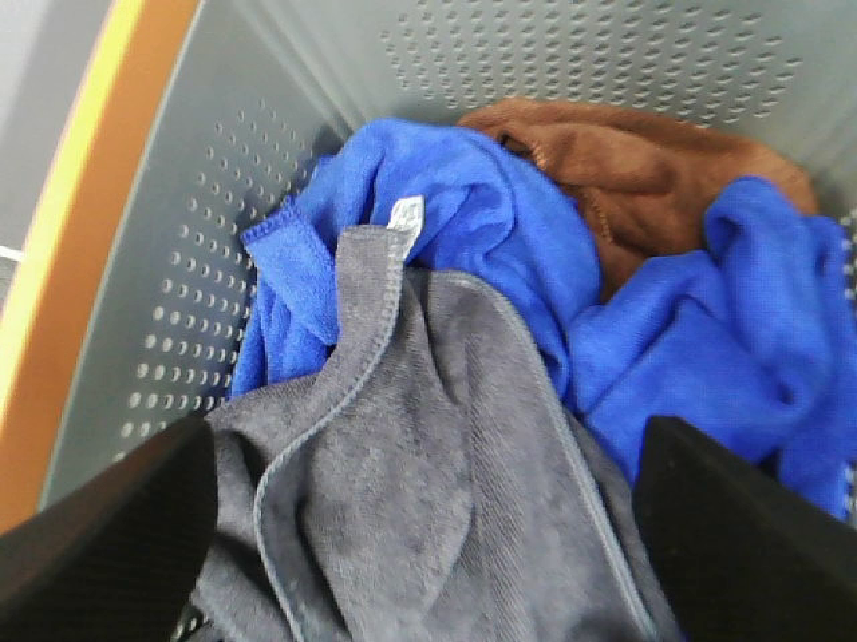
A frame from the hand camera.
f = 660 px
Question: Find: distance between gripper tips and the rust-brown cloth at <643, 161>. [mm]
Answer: 236

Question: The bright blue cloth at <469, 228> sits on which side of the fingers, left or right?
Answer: right

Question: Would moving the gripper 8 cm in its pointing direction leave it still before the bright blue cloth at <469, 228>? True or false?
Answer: true

